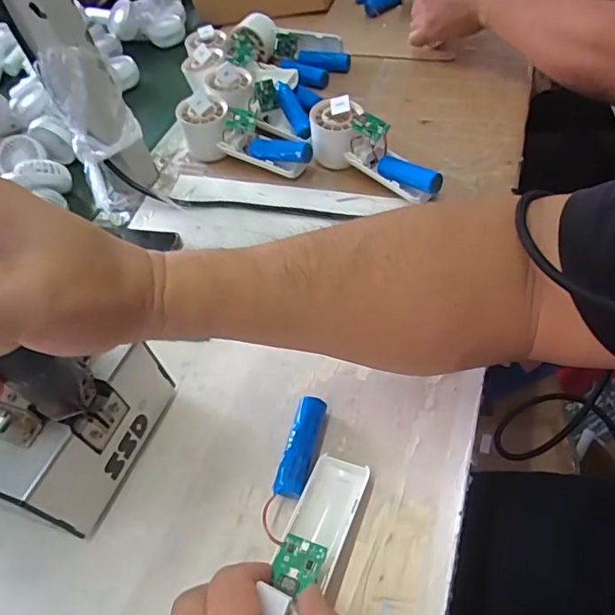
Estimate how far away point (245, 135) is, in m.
0.54
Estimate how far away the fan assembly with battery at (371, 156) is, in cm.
52.6
